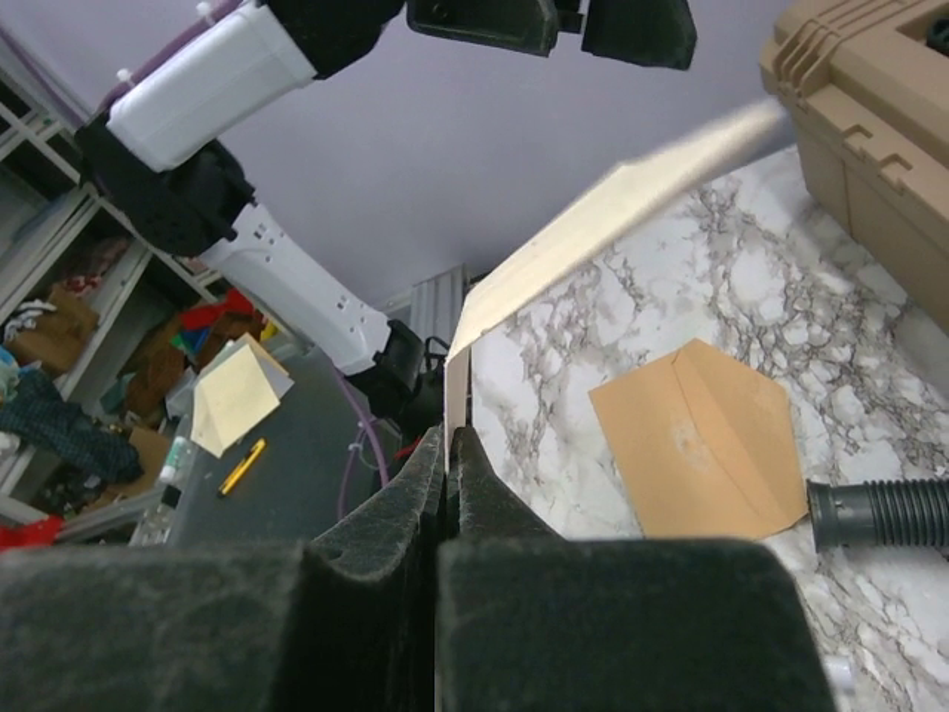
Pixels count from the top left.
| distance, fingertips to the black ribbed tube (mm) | 391 |
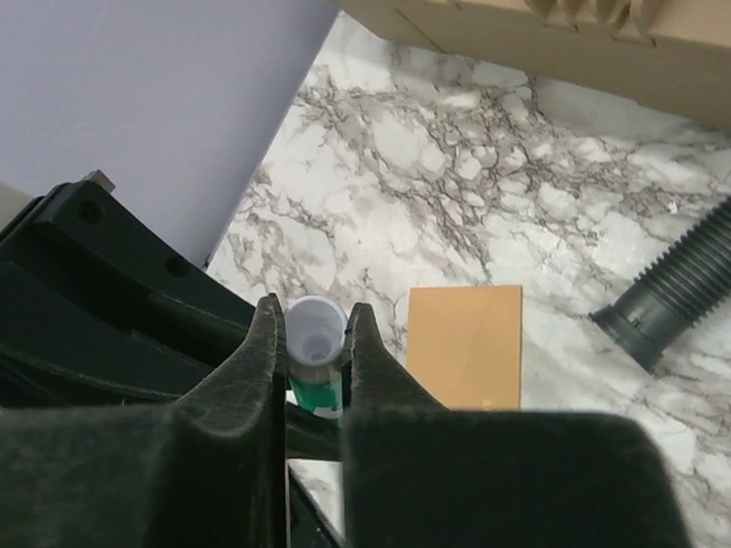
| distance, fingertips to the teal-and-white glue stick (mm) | 16 |
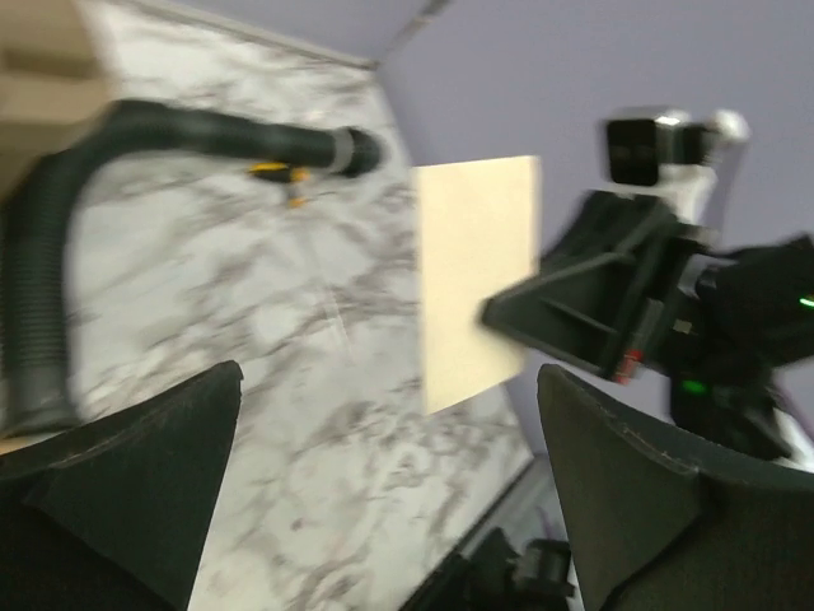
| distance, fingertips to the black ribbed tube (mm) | 416 |
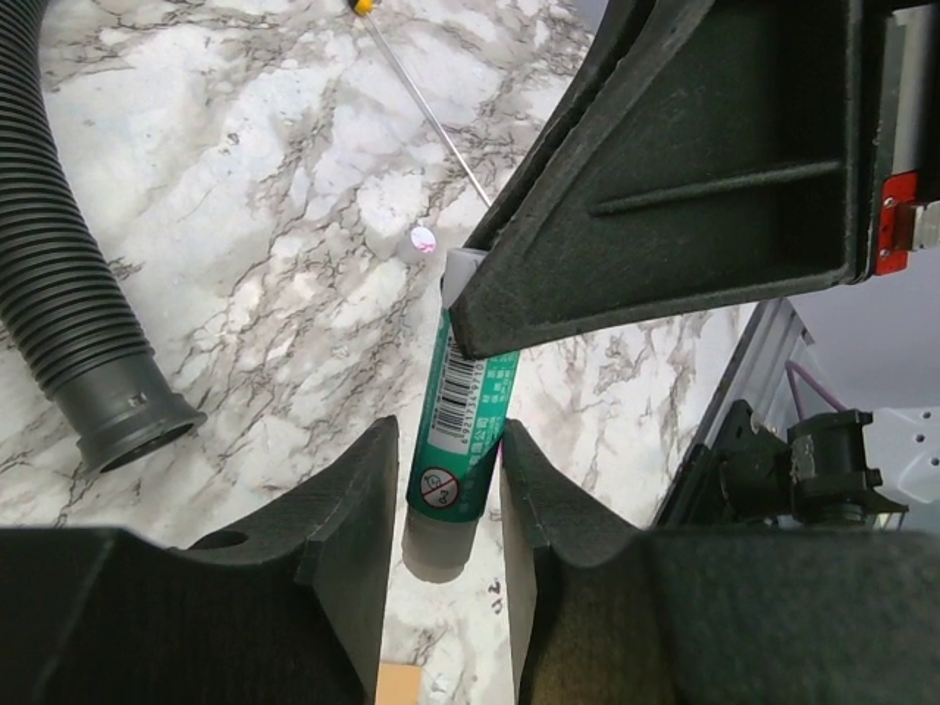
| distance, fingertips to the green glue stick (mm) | 29 |
